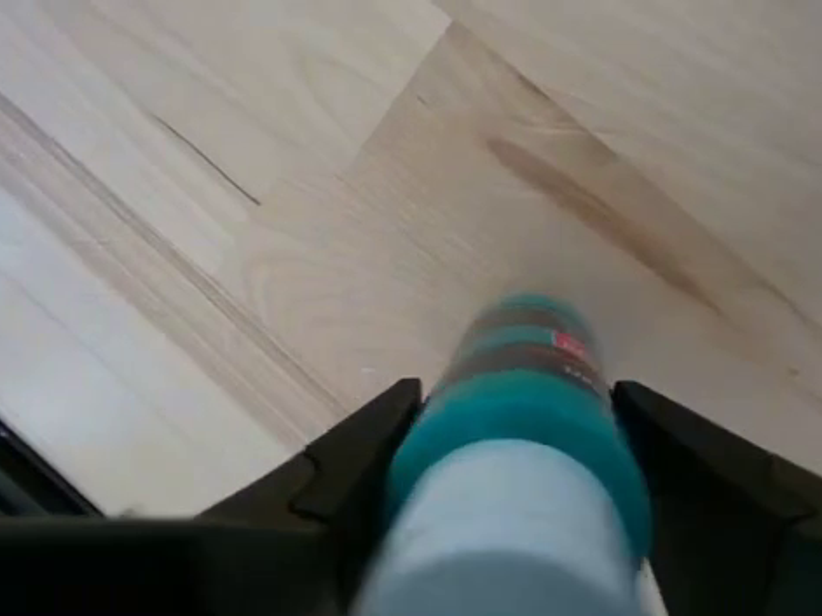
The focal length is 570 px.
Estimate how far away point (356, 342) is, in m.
0.153
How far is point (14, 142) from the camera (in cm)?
16.3
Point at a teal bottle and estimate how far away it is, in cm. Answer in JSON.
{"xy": [508, 444], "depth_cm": 6.8}
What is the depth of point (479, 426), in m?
0.070
